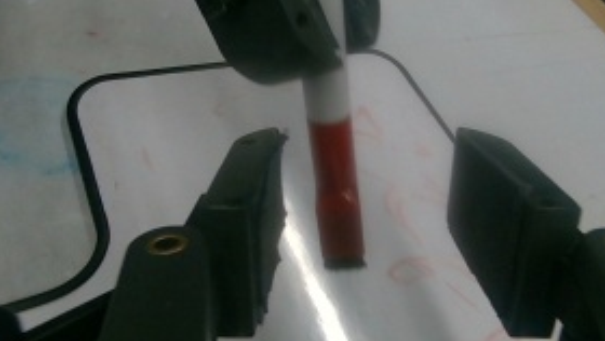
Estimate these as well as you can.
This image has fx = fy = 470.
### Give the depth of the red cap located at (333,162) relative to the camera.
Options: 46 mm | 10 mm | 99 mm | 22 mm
99 mm

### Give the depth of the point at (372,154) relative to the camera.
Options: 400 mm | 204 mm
204 mm

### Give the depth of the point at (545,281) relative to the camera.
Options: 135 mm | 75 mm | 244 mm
75 mm

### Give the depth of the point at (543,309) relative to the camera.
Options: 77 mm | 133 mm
77 mm

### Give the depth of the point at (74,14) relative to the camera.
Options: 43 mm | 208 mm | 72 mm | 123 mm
208 mm

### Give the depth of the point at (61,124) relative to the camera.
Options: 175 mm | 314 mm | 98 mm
175 mm

